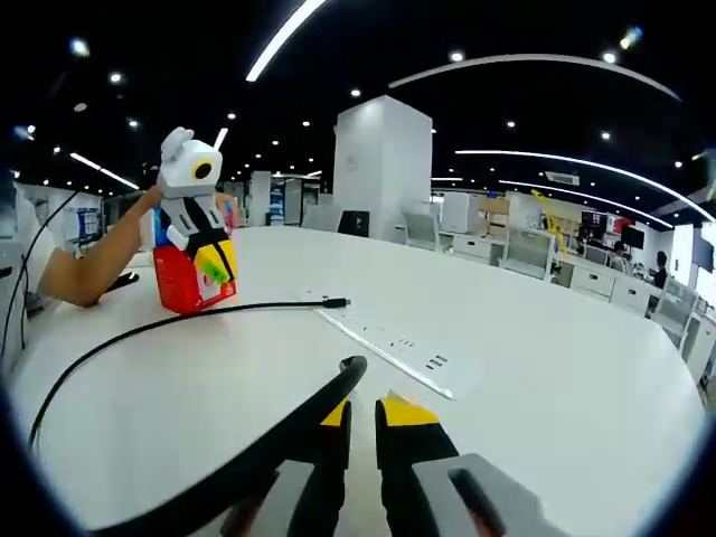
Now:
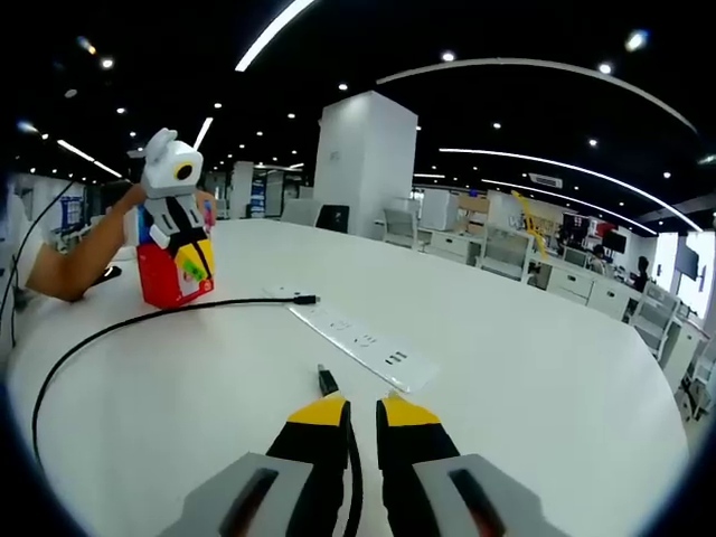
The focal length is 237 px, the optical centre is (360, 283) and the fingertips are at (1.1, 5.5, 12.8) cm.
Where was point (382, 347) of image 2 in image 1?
[420, 351]
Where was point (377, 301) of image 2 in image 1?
[409, 303]
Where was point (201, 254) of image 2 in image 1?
[223, 255]
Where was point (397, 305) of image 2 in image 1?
[430, 308]
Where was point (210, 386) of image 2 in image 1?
[232, 395]
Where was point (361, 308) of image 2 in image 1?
[393, 310]
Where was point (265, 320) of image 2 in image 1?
[292, 324]
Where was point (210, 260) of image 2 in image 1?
[232, 262]
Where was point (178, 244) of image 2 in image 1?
[197, 245]
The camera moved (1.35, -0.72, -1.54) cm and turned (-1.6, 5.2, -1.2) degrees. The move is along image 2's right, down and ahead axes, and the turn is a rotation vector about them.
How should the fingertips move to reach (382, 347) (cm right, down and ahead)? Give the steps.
Same point in image 1: (420, 351)
Lens distortion: too large to triangulate
Depth by eye: about 25.1 cm
Right of the camera: about 2.3 cm
Down from the camera: about 7.0 cm
From the fingertips = (right, down, depth) - fingertips = (2.3, 7.0, 25.1) - (1.1, 5.5, 12.8) = (1.2, 1.5, 12.3) cm
Would the fingertips close on that exact spot? no
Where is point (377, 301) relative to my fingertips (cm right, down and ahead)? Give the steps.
Same point in image 1: (409, 303)
Lens distortion: small
Corrected for the turn = (409, 303) rotated by (1.6, -5.2, 1.2) degrees = (386, 297)
Parallax in x = 386 - 377 = 9 px, too small to triangulate
Depth by eye: about 37.7 cm
Right of the camera = (x - centre x) * depth / focal length = (377 - 360) * 37.7 / 237 = 2.7 cm
Down from the camera = (y - centre y) * depth / focal length = (301 - 283) * 37.7 / 237 = 2.9 cm
From the fingertips = (right, down, depth) - fingertips = (2.7, 2.9, 37.7) - (1.1, 5.5, 12.8) = (1.6, -2.6, 24.9) cm
Would the fingertips close on that exact spot? no
